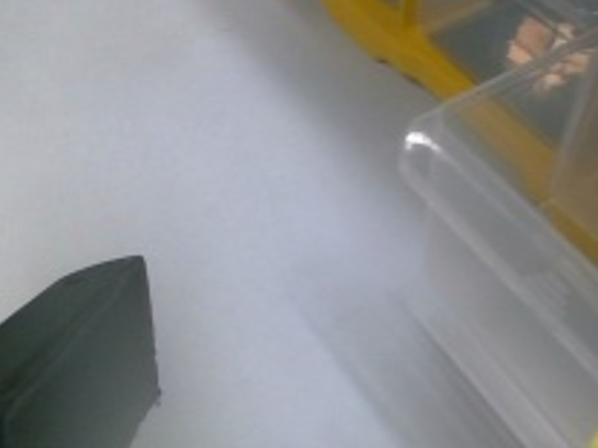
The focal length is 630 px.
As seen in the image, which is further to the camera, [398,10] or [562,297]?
[398,10]

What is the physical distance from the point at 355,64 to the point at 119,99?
124 mm

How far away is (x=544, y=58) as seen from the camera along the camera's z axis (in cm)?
17.6

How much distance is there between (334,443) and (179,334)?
0.074 m

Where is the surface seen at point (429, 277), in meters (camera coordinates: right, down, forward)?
(0.054, 0.022, 0.253)

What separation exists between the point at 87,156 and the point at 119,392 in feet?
0.798

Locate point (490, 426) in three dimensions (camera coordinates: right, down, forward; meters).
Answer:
(0.068, 0.072, 0.213)

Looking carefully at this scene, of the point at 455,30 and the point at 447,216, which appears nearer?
the point at 447,216

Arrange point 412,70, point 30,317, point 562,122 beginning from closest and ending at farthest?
1. point 30,317
2. point 562,122
3. point 412,70

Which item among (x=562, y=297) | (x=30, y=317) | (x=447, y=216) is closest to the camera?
(x=30, y=317)

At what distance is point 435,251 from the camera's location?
260mm

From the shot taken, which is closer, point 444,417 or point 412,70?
point 444,417

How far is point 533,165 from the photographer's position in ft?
0.722

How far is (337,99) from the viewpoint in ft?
1.063

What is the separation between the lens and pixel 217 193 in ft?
0.953

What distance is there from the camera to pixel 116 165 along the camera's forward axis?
306mm

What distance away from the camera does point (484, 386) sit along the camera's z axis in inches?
8.75

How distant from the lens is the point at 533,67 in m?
0.176

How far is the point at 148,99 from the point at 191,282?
118mm

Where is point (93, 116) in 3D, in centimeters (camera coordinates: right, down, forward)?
(-10.1, -5.4, 32.8)

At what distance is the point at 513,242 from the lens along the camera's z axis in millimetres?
142

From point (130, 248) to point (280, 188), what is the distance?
0.069m

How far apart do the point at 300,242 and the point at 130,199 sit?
0.266ft
